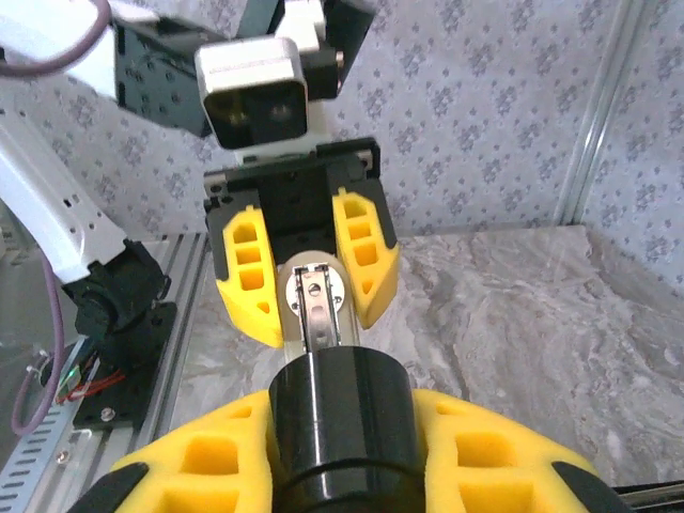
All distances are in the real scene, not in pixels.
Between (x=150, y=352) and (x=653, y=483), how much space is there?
54.2 centimetres

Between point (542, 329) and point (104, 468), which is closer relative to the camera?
point (104, 468)

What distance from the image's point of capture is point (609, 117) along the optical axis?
0.740m

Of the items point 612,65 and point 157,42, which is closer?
point 157,42

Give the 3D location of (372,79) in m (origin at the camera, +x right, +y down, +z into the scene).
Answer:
(0.047, -0.289, 0.678)

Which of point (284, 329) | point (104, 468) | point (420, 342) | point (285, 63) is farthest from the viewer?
point (420, 342)

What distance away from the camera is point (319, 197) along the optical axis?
229mm

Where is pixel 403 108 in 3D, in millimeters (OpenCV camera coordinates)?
(102, -253, 710)

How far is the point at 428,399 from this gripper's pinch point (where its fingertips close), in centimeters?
1.9

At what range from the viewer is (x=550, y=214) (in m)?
0.869

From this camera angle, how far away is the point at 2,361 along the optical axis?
510 millimetres

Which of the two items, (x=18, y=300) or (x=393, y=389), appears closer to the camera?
(x=393, y=389)

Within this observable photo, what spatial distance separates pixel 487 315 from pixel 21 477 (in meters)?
0.556

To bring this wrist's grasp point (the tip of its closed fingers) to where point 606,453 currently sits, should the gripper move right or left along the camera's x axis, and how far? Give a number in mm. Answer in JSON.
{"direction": "right", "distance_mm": 260}

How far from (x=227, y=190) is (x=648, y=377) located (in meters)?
0.533

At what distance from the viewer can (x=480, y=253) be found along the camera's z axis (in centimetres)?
72.1

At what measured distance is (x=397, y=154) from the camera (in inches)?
29.68

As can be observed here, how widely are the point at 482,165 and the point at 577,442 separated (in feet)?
1.698

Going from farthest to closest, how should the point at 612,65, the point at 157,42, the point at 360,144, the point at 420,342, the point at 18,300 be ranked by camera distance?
the point at 612,65 > the point at 18,300 > the point at 420,342 > the point at 157,42 > the point at 360,144

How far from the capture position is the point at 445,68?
68.5cm

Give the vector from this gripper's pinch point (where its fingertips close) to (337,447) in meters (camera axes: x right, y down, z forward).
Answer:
(-0.002, -0.005, -0.027)

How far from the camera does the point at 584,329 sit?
559 millimetres

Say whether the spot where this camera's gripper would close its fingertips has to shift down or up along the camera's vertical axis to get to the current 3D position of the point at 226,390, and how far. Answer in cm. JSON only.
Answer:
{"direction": "down", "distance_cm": 11.7}

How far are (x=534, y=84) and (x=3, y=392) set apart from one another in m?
0.885

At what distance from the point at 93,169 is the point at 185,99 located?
53.0 centimetres

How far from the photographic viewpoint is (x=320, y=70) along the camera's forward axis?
176 millimetres

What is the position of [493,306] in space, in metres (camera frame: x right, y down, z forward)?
(0.217, 0.071, 0.603)
